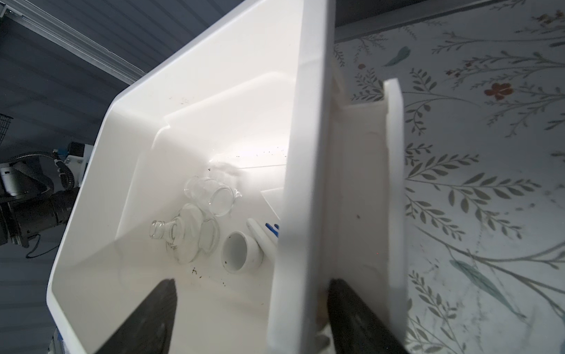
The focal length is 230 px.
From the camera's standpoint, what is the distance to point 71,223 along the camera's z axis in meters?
0.25

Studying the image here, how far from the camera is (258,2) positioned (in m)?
0.14

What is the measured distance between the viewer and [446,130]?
222 mm

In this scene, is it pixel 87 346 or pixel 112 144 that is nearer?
pixel 87 346

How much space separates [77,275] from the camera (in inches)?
9.70

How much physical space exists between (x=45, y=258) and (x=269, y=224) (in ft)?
2.40

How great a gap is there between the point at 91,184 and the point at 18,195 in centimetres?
19.7

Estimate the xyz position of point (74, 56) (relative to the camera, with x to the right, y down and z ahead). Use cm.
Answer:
(-58.8, -32.0, 56.7)

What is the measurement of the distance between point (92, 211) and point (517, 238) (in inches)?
15.95

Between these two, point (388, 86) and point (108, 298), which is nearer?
point (388, 86)

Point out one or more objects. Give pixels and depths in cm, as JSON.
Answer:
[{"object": "white bin", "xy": [307, 136], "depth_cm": 9.2}]

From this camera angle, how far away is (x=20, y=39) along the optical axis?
0.48 meters

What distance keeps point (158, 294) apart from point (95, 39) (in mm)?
774

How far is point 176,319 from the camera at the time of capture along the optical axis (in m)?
0.23

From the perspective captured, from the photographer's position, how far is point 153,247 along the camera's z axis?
315 mm

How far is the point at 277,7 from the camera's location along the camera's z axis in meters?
0.14

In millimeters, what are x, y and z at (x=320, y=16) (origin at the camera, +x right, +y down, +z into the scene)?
(17, -68, 104)

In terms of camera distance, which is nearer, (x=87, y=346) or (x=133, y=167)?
(x=87, y=346)
